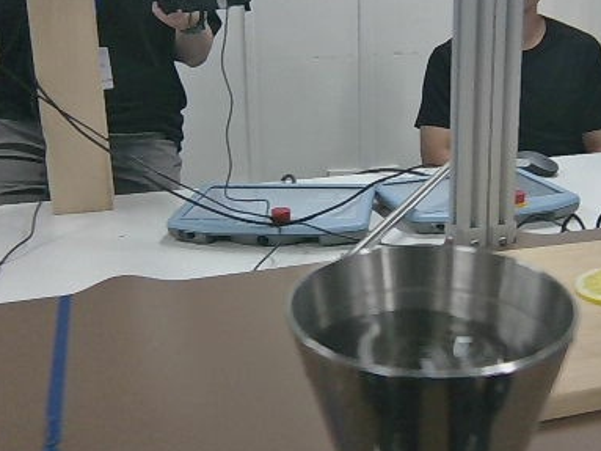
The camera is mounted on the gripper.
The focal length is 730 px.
the spot at x=226, y=214 distance from lens = 106 cm.
depth order the spot at x=369, y=32 vs the spot at x=576, y=253 - farther = The spot at x=369, y=32.
farther from viewpoint the spot at x=469, y=255 vs the spot at x=477, y=60 = The spot at x=477, y=60.
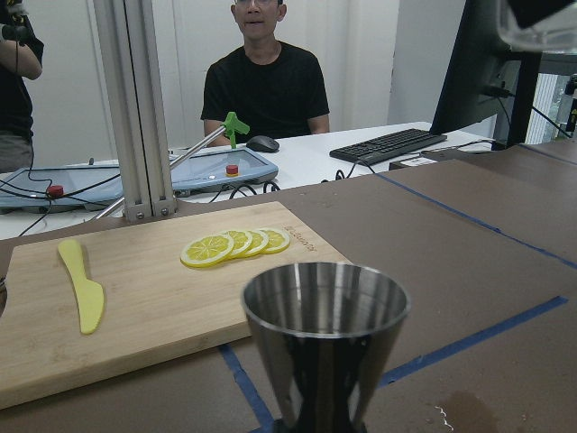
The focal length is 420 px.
the spot at x=123, y=66 distance from lens = 49 cm.
depth order the spot at x=14, y=391 vs the spot at x=111, y=70 - farther = The spot at x=111, y=70.
farther from viewpoint the spot at x=360, y=20 vs the spot at x=124, y=142 = The spot at x=360, y=20.
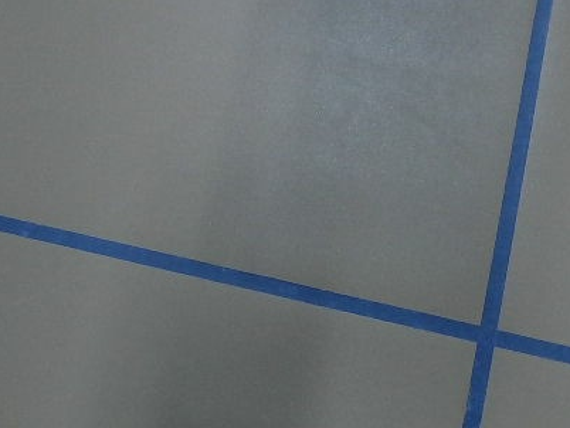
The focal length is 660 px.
the spot at x=447, y=141 distance from lens = 42 cm.
